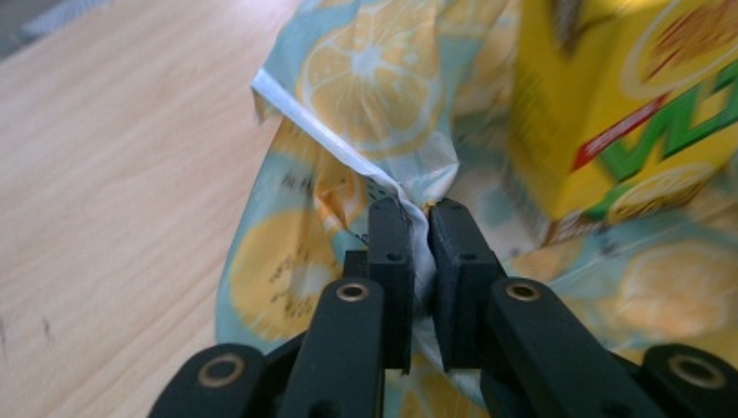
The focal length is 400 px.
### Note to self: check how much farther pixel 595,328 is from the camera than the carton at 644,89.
4.5 cm

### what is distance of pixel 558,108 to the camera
11.2 cm

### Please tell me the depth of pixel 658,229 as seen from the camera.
15.2 cm

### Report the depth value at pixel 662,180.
13.5 cm

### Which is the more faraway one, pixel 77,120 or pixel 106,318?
pixel 77,120

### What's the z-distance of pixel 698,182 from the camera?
14.1 cm

